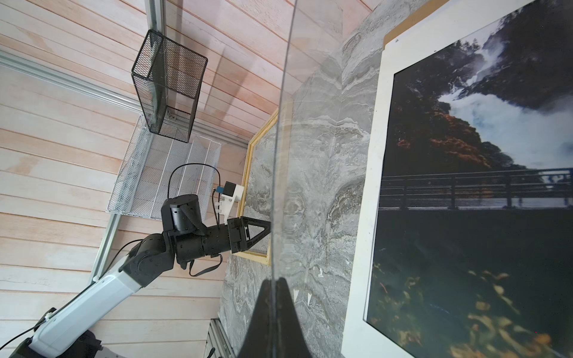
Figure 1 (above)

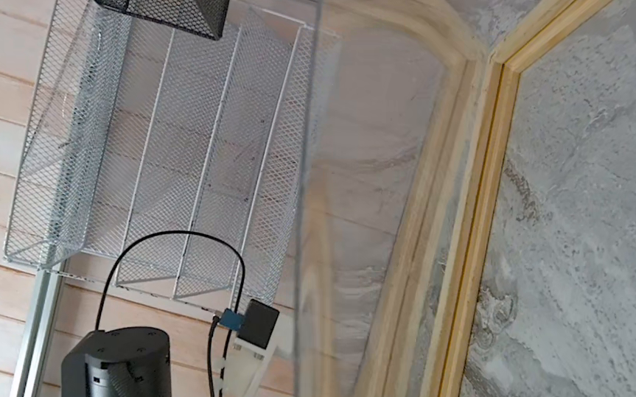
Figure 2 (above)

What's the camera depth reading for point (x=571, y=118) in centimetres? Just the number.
30.3

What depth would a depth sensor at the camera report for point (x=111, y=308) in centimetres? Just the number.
68.6

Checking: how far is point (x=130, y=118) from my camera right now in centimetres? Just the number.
63.0

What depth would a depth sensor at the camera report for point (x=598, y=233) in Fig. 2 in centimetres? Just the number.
25.0

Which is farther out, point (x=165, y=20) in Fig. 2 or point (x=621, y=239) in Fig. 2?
point (x=165, y=20) in Fig. 2

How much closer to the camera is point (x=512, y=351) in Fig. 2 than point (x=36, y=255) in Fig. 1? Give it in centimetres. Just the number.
35.3

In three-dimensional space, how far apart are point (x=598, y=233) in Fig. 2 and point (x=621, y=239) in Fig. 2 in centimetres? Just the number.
1.7

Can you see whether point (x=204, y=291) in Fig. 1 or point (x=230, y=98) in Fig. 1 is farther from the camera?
point (x=204, y=291) in Fig. 1

